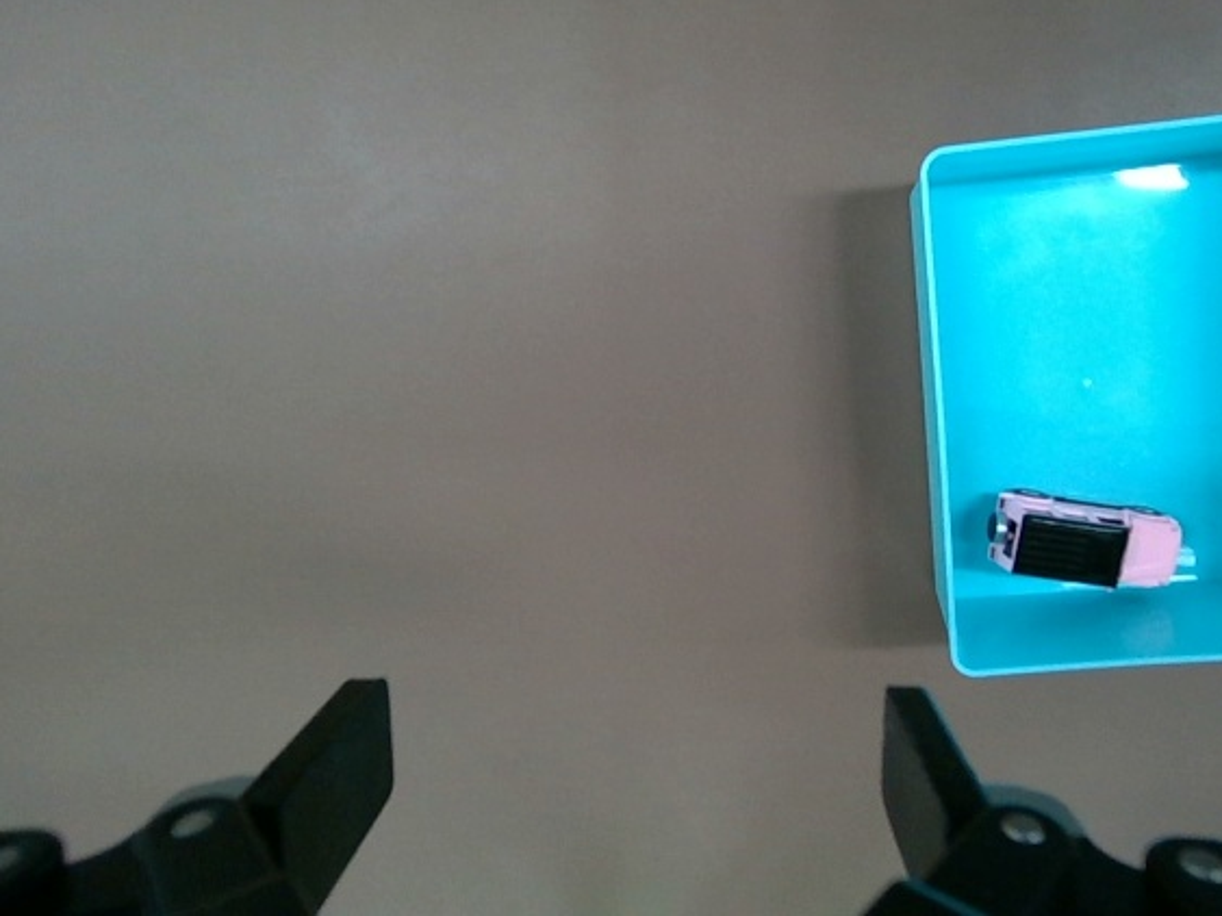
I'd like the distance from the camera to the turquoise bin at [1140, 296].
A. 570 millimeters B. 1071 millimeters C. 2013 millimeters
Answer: A
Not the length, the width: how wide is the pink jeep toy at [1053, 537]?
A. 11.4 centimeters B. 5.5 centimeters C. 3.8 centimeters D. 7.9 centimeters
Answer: B
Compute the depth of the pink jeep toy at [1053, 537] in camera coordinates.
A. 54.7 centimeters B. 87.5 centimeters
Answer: A
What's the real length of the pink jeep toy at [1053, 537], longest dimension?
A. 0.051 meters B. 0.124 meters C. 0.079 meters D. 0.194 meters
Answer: B
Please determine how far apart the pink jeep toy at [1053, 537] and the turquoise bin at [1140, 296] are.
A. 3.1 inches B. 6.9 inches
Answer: B
